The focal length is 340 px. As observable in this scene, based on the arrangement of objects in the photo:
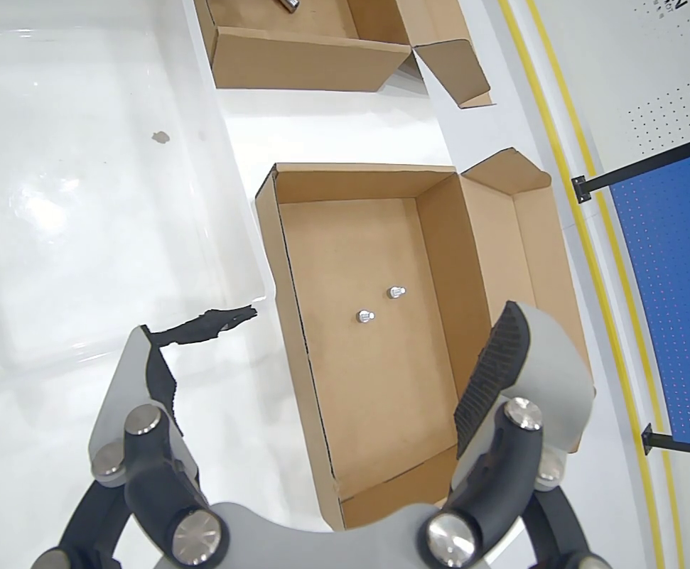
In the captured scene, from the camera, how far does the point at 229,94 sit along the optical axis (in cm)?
33.2

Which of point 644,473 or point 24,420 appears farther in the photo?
point 644,473

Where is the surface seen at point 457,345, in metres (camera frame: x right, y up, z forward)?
(0.136, -0.077, 0.414)

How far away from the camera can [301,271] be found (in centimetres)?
34.5

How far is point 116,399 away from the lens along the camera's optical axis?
87 mm

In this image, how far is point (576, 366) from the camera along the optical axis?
83 millimetres

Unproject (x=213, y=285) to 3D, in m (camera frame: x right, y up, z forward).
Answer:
(-0.121, -0.003, 0.307)

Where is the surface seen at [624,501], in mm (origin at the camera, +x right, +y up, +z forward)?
(1551, -1208, 1797)

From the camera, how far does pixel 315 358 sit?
1.112 ft

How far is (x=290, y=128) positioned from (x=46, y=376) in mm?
311

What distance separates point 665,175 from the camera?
1.49 m

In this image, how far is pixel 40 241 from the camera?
247mm

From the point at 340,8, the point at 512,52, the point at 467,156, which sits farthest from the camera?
the point at 512,52

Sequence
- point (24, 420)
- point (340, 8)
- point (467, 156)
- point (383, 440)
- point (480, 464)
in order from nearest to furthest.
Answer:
point (480, 464), point (24, 420), point (383, 440), point (340, 8), point (467, 156)

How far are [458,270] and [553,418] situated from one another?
0.33m

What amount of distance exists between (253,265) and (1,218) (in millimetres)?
192

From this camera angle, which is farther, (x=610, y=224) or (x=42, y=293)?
(x=610, y=224)

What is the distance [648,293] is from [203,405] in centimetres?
227.2

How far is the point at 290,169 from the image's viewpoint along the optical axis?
0.923ft

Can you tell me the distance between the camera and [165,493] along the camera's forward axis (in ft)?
0.21

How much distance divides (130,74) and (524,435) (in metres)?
0.39

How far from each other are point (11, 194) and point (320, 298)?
268 millimetres

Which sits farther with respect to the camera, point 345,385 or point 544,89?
point 544,89
